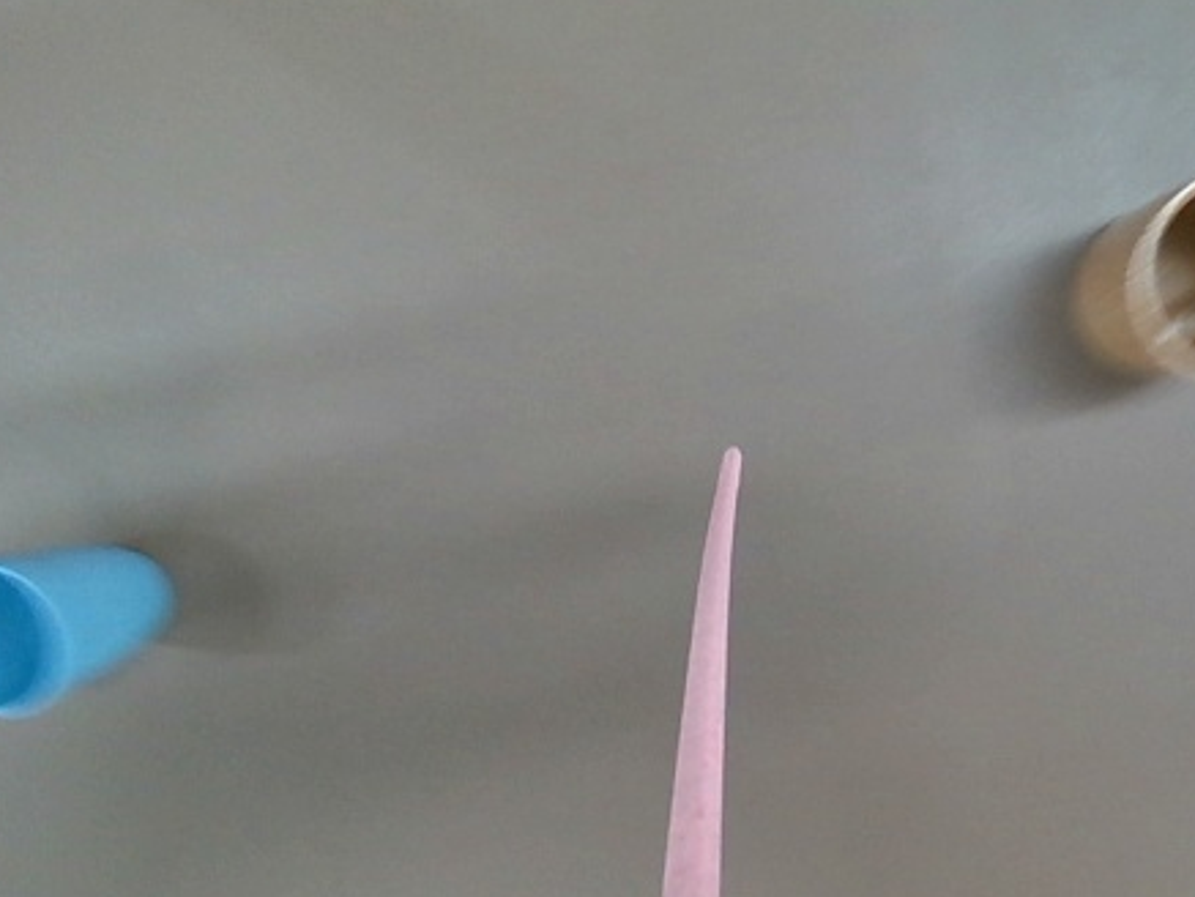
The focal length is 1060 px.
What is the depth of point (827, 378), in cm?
55.7
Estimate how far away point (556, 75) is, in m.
0.536
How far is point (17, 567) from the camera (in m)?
0.512
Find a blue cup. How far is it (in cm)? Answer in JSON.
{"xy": [6, 630], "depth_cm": 55.5}
